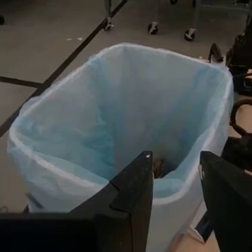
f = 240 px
Estimate the straight-line distance from the gripper tips to the liner at (126, 109).
a) 13 centimetres
b) 27 centimetres
c) 58 centimetres
-> b
